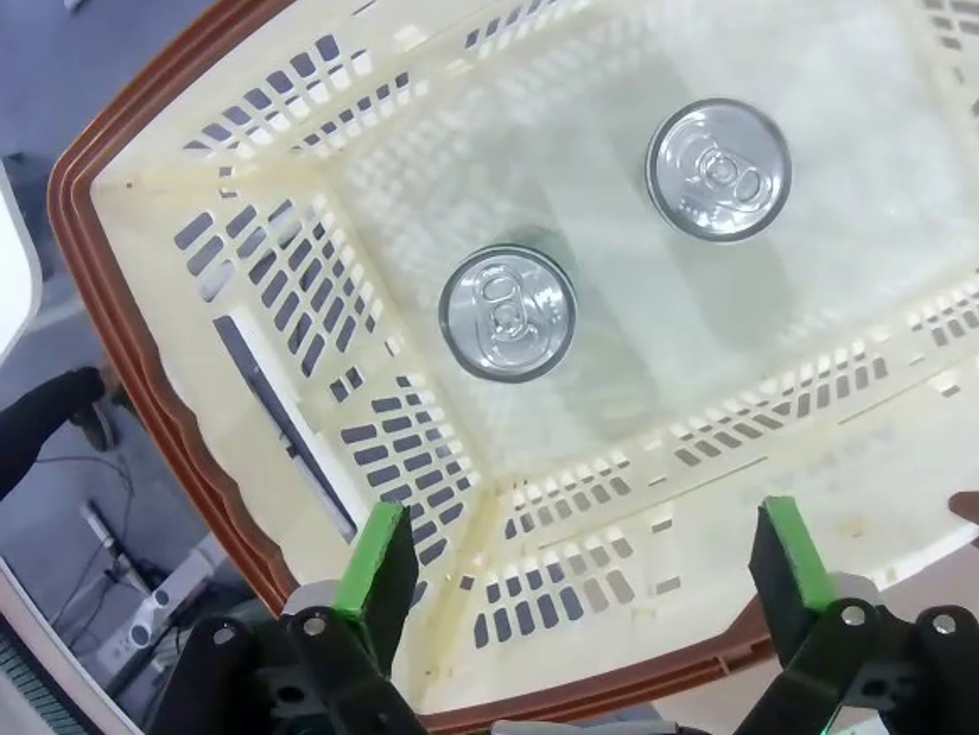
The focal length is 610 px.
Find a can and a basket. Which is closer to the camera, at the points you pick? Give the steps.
Can: at (508, 304), depth: about 22.0 cm
Basket: at (942, 59), depth: about 26.6 cm
Compare the depths: 22.0 < 26.6
Closer: can
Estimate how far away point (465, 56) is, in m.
0.284
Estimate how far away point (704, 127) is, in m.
0.196
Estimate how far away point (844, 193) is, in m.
0.313
